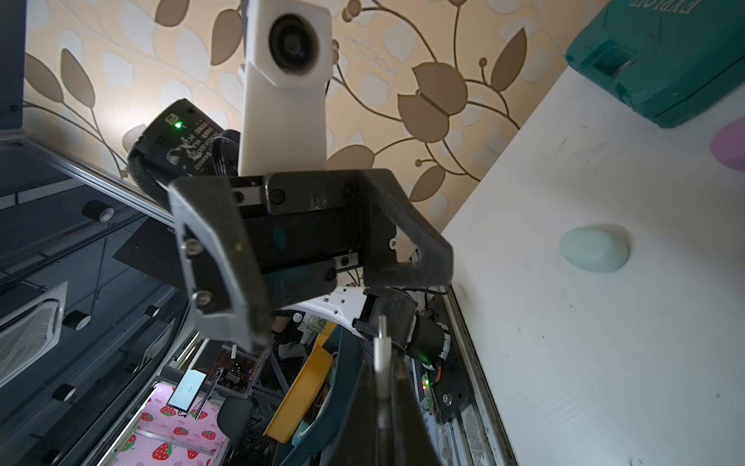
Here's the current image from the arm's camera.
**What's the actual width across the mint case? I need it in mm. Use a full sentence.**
The physical width of the mint case comes out to 43 mm.

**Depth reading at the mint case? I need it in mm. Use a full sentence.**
The camera's distance to the mint case comes out to 275 mm.

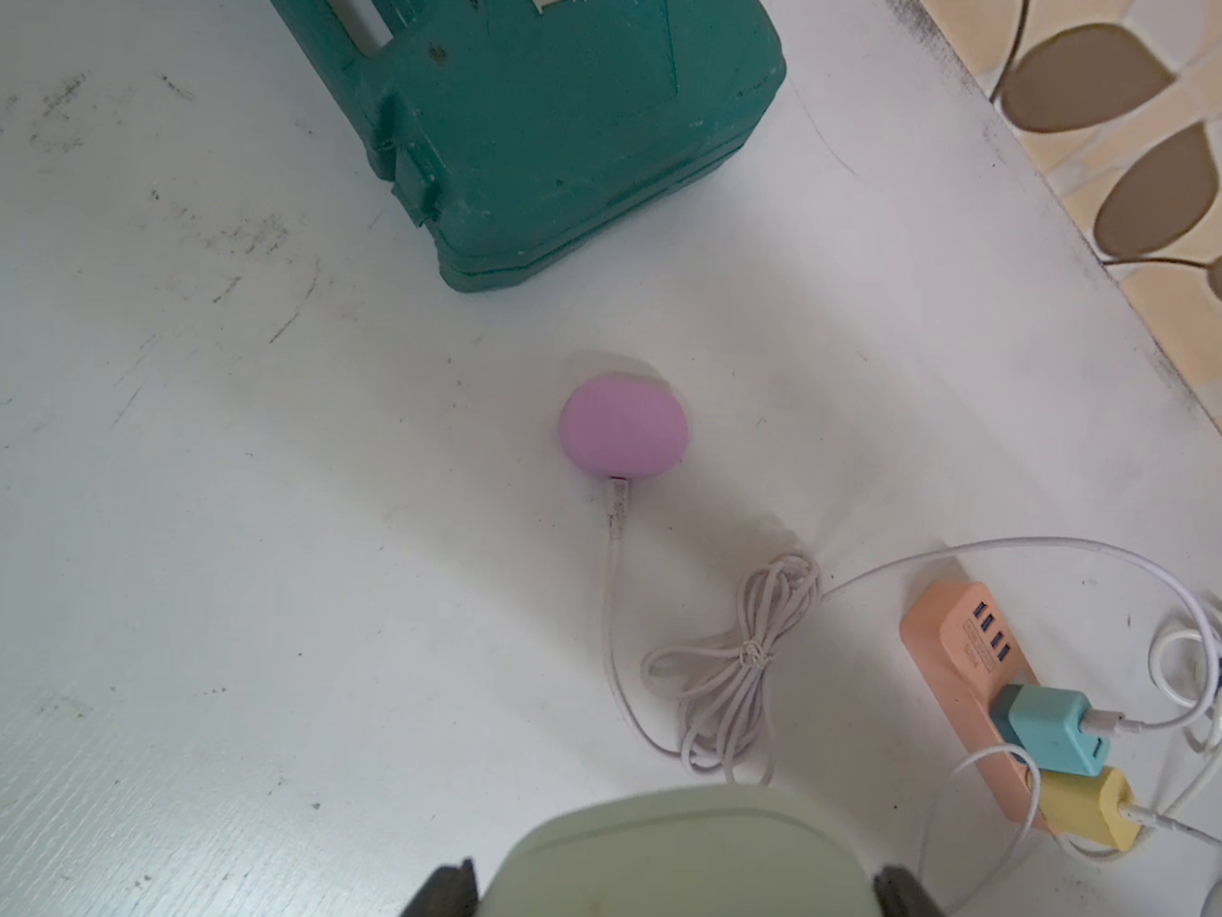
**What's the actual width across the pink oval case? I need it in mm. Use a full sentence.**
The physical width of the pink oval case comes out to 61 mm.

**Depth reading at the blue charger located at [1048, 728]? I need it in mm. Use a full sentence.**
The camera's distance to the blue charger located at [1048, 728] comes out to 334 mm.

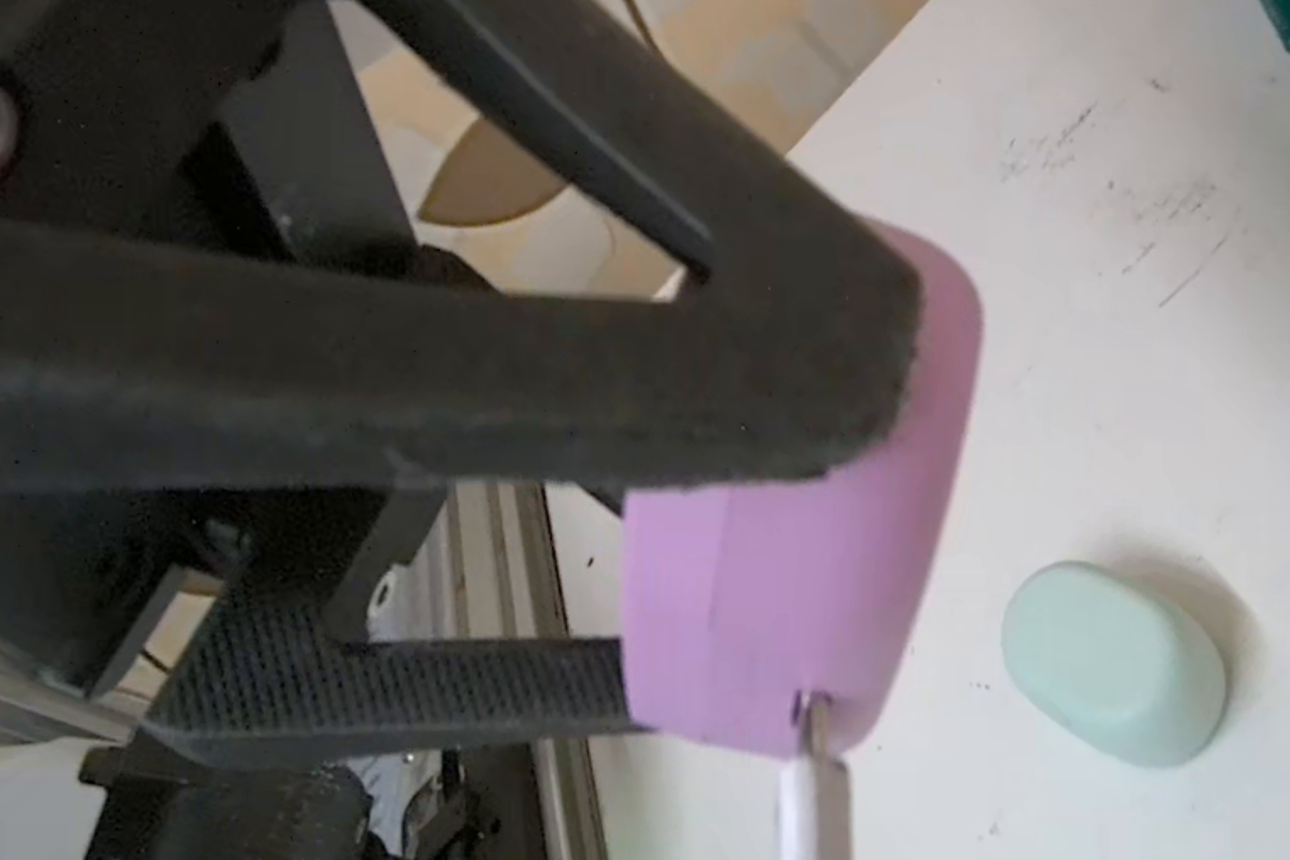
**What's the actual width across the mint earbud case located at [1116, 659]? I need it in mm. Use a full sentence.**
The physical width of the mint earbud case located at [1116, 659] comes out to 38 mm.

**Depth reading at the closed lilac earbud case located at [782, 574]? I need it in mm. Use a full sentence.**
The camera's distance to the closed lilac earbud case located at [782, 574] comes out to 95 mm.

